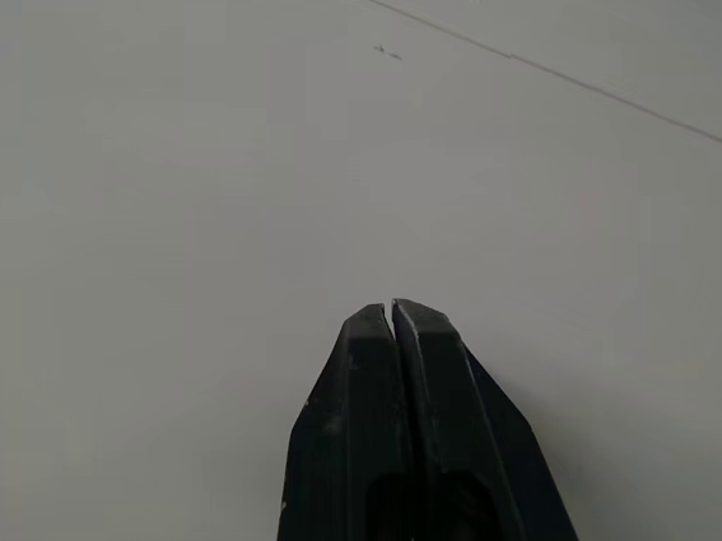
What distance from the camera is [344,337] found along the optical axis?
79mm

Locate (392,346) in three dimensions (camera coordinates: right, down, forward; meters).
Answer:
(0.005, 0.011, 0.075)

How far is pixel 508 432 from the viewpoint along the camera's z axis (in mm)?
65

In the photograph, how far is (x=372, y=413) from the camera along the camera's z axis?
2.49 inches

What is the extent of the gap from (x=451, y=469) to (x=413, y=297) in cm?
5.5

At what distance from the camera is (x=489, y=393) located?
0.229ft

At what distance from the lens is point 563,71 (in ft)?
0.559

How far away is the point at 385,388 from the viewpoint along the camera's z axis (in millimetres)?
67

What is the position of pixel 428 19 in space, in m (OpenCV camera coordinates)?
(0.025, -0.094, 0.187)

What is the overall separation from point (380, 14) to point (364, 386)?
0.541 ft

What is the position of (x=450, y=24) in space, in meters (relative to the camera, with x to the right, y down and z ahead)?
(0.033, -0.091, 0.186)

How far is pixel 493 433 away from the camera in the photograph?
6.3 centimetres

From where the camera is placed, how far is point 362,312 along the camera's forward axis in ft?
0.281

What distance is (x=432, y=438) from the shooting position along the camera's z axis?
2.42 inches
